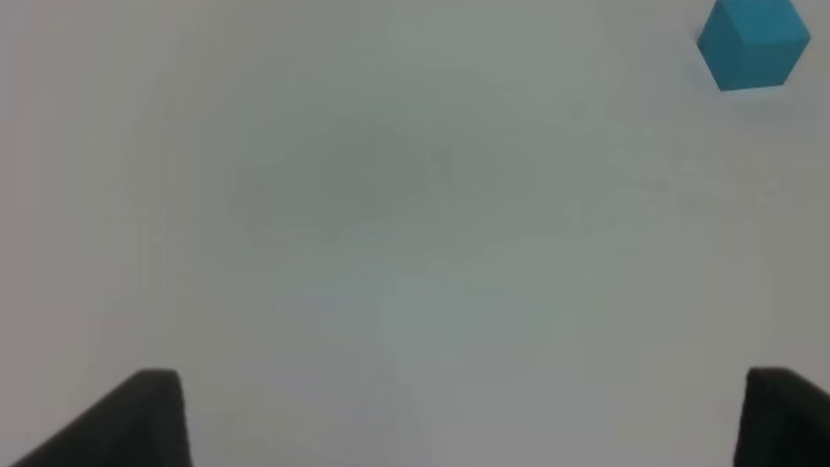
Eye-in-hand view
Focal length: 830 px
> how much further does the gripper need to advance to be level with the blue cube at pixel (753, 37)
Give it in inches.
About 13.3 in.
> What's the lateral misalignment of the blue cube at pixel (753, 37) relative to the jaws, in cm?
Right by 16.0 cm.
